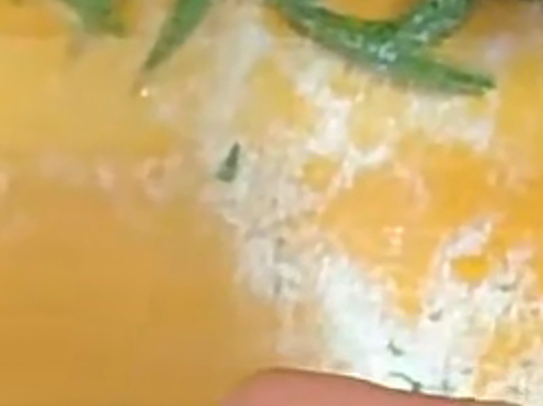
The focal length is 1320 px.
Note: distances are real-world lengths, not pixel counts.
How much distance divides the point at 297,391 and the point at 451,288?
0.208m

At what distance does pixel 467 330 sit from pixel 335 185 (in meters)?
0.066

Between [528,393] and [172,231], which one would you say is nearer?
[528,393]

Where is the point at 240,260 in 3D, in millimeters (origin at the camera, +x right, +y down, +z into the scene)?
(-10, 18, 425)

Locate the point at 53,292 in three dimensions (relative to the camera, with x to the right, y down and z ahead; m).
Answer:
(-0.068, 0.029, 0.429)

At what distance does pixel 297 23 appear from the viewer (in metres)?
0.462

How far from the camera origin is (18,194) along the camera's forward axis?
0.447 m

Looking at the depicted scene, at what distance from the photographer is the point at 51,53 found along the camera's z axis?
0.470 meters

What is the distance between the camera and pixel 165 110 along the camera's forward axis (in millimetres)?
454

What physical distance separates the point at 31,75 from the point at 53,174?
4.0 cm

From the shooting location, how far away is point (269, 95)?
1.483ft

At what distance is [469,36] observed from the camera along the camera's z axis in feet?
1.506

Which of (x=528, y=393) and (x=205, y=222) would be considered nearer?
(x=528, y=393)

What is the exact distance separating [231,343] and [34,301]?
0.213 ft

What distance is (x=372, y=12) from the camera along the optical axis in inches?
18.31

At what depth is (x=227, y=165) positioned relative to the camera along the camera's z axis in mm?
442

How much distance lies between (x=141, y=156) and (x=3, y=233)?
51mm

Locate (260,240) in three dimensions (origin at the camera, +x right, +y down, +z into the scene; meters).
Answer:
(-0.003, 0.012, 0.427)

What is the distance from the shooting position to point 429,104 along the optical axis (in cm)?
44.4

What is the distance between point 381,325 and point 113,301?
0.279 ft

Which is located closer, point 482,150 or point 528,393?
point 528,393
